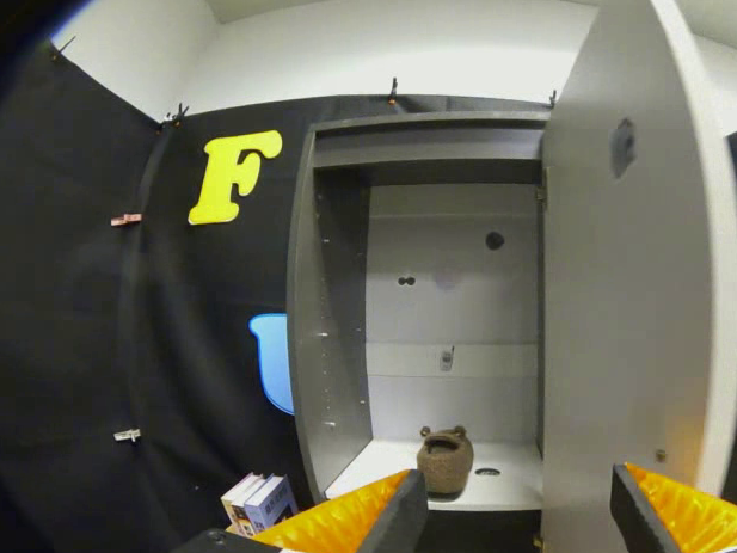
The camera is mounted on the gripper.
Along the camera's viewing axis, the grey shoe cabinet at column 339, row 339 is 66.9 cm out.
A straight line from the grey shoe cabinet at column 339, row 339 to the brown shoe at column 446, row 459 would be 28.6 cm long.
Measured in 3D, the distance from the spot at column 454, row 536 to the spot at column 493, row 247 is 67.3 cm.
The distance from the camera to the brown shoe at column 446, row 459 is 49.6 cm.
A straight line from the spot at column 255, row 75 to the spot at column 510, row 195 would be 100.2 cm long.
